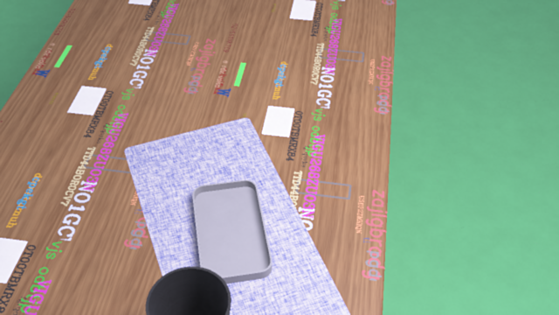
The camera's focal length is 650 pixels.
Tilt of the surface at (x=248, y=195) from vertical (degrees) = 90
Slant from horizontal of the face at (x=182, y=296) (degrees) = 83
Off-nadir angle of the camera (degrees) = 44
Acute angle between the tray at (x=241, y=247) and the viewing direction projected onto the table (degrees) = 11
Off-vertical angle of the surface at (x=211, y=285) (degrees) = 7
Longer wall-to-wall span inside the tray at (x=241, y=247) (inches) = 6.1
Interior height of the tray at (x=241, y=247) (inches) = 0.5
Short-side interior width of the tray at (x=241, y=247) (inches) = 3.5
